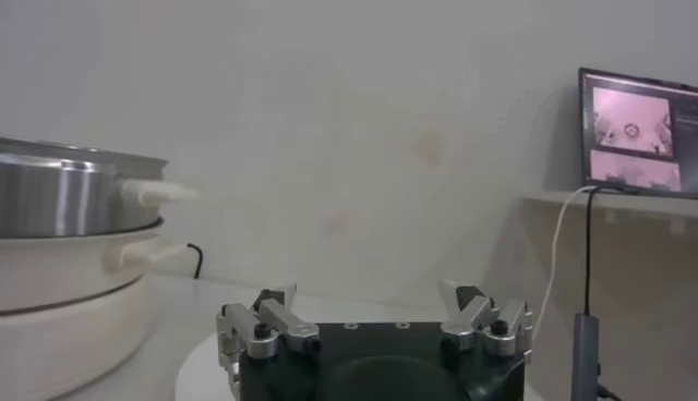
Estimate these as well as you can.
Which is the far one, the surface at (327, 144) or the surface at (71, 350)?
surface at (327, 144)

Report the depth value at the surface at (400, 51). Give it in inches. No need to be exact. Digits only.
27

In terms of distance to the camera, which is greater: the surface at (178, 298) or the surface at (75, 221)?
surface at (178, 298)

